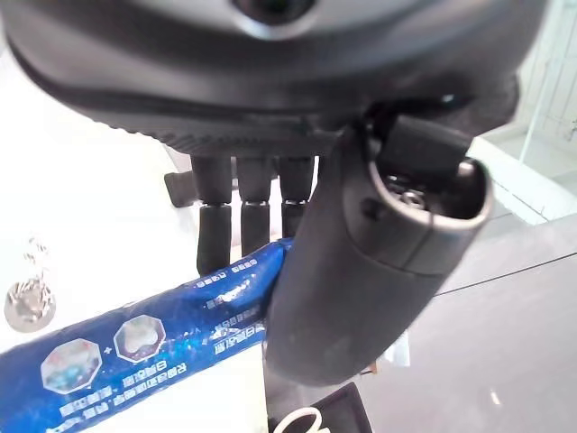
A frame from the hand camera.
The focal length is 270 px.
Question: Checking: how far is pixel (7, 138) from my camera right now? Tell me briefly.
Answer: Approximately 0.232 meters.

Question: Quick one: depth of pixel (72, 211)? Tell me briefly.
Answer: Pixel (72, 211) sits about 0.282 meters away.

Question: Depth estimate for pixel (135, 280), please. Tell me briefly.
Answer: I'd say 0.348 meters.

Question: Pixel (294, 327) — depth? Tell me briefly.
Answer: 0.086 meters.

